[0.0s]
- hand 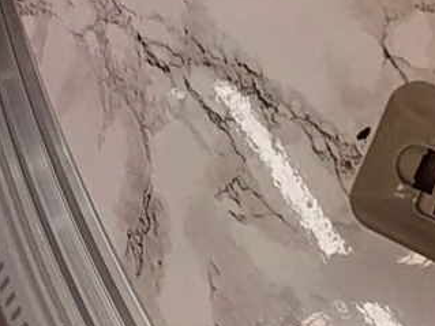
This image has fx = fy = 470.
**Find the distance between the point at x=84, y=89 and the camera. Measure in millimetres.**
about 242 mm

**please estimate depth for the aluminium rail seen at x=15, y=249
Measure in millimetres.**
about 276 mm

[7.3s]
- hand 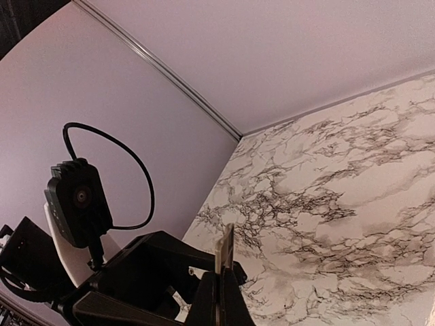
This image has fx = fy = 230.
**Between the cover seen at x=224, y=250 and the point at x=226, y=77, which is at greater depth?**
the point at x=226, y=77

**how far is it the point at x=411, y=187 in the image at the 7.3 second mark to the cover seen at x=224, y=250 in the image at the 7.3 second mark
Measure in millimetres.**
about 341 mm

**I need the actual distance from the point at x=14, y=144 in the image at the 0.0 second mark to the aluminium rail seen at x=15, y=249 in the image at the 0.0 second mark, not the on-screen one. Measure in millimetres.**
about 65 mm

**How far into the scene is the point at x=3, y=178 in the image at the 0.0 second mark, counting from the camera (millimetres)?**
about 286 mm

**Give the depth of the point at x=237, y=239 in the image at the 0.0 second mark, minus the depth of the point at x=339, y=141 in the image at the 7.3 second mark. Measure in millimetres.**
-279 mm

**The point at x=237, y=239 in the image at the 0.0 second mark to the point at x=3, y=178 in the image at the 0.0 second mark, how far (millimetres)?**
about 181 mm

